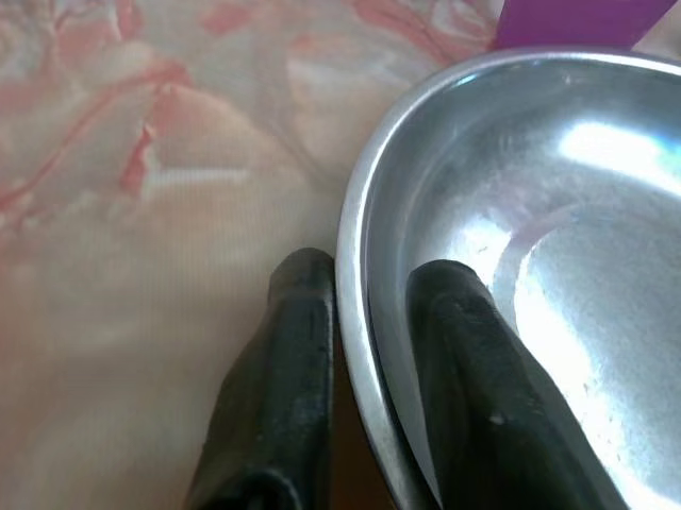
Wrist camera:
> what's the real distance pixel (400, 430) to pixel (486, 118)
Measure in centimetres. Number only.
11.3
> Looking at this photo, what's the depth of pixel (400, 430)? Measure in centimetres. Number only.
7.3
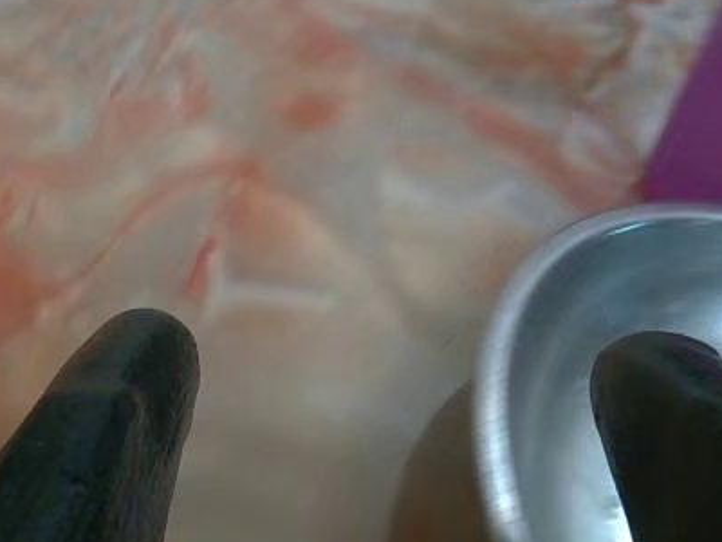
> what's the real distance pixel (174, 13) to pixel (648, 270)
Measure in centimetres. Number only.
19.9
> Looking at this photo, what's the depth of pixel (100, 62)? Measure in centimetres. Number only.
25.1
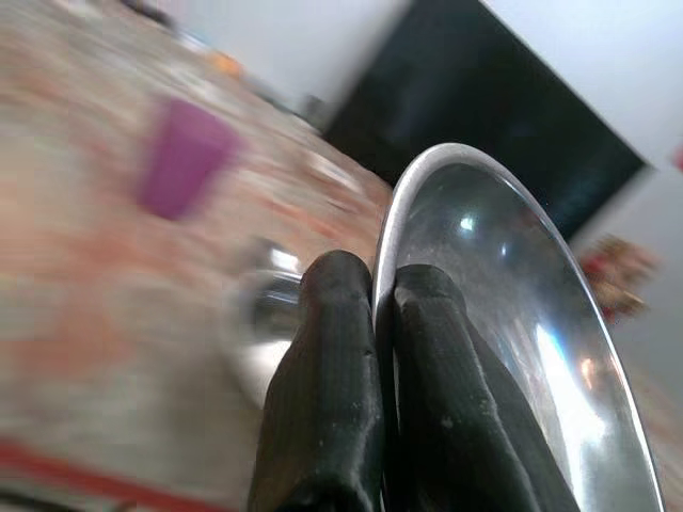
> what's the real distance pixel (149, 472) to pixel (131, 188)
Measure in centimetres. Number only.
25.8
> Looking at this photo, what's the depth of pixel (134, 31)? Measure in centimetres. Number only.
78.2
